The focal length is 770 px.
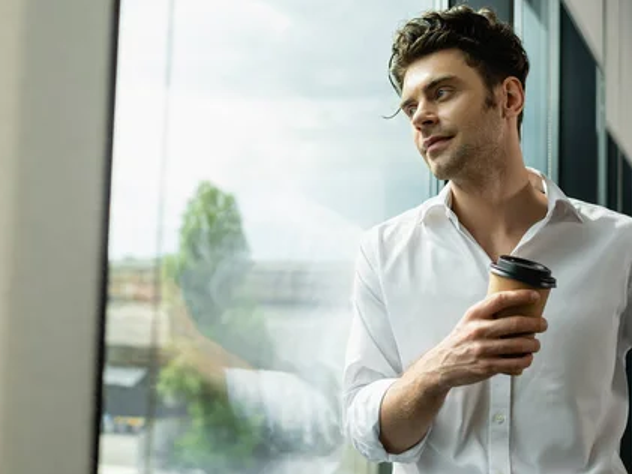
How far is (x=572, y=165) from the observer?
3041mm

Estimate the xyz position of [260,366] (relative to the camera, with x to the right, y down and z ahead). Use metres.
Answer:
(-0.10, 0.23, 1.36)

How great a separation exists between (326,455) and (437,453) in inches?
15.3

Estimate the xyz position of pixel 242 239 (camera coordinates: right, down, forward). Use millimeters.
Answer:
(-125, 4, 1322)

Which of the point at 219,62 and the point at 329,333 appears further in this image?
the point at 329,333

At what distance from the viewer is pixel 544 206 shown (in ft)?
4.74

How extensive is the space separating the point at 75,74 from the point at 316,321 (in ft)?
2.85

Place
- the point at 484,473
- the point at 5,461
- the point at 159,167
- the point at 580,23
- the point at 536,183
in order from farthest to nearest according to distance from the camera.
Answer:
the point at 580,23 → the point at 536,183 → the point at 484,473 → the point at 159,167 → the point at 5,461

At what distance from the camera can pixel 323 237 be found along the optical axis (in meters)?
1.62

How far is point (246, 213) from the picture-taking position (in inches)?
52.7

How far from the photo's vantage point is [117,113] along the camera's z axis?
925 millimetres

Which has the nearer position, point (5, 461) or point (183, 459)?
point (5, 461)

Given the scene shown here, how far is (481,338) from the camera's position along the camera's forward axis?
3.56 feet

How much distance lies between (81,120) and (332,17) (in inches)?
35.8

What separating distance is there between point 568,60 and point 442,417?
213 centimetres

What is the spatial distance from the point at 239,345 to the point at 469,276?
16.3 inches

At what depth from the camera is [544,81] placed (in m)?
2.81

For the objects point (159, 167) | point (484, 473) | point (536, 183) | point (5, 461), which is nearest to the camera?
point (5, 461)

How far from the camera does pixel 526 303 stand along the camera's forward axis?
3.47ft

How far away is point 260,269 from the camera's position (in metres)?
1.37

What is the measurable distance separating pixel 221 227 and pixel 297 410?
0.45 m

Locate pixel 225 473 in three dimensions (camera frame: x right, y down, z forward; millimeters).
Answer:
(-143, 377, 1245)
